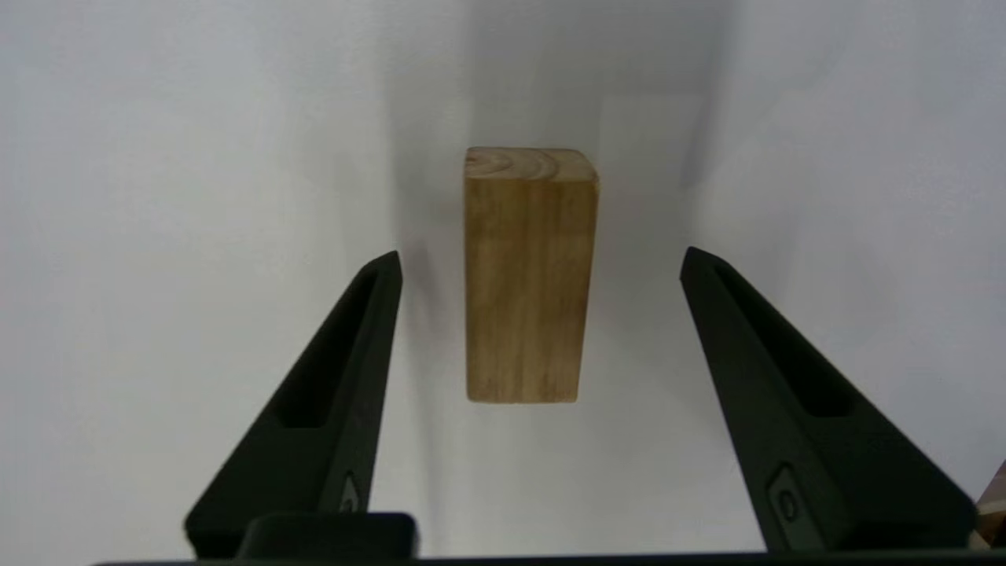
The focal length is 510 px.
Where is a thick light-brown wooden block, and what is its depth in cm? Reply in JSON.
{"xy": [529, 185], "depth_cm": 9.6}
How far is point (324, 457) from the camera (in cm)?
7.2
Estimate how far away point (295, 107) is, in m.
0.124
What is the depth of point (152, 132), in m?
0.126
